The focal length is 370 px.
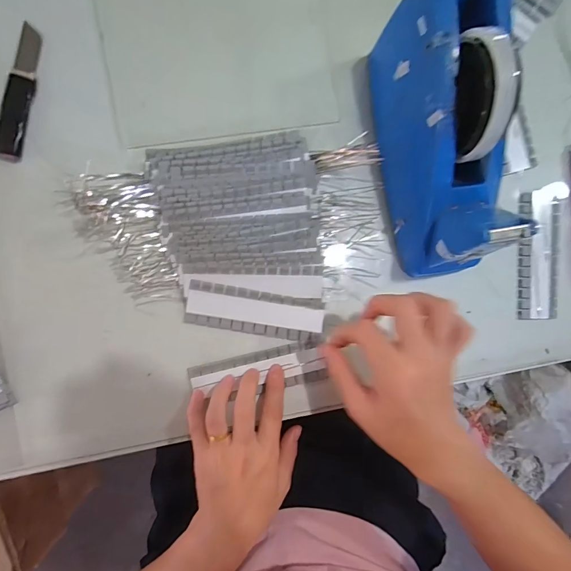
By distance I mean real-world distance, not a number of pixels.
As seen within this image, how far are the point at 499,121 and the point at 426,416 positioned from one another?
0.687ft

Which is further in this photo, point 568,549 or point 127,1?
point 127,1

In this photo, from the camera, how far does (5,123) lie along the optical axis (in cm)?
33.2

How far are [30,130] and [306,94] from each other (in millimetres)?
246

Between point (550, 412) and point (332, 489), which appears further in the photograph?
point (550, 412)

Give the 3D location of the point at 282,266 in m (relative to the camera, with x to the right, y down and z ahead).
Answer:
(-0.003, -0.015, 0.345)

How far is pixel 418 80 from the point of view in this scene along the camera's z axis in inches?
12.23

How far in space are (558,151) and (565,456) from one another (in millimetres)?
744

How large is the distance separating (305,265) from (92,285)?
0.633 feet

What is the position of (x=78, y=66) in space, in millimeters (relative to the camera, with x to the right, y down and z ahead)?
(-181, -187, 346)

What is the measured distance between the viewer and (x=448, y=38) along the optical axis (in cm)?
28.5

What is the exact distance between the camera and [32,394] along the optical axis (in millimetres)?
315

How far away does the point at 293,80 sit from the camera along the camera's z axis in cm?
37.5

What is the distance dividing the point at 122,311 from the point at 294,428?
197 millimetres

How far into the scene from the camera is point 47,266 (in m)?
0.33

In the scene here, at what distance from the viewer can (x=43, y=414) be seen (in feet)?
1.03

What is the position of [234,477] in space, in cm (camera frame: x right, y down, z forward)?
(-4.3, 16.2, 29.5)

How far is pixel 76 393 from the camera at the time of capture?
1.051 feet

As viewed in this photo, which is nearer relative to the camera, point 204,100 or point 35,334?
point 35,334

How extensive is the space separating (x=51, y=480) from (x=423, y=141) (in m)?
0.94

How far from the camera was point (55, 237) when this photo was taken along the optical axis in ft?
1.09

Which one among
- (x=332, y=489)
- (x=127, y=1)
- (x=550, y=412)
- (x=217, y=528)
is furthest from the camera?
(x=550, y=412)

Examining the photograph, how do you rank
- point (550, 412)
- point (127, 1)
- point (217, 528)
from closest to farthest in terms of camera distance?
1. point (217, 528)
2. point (127, 1)
3. point (550, 412)
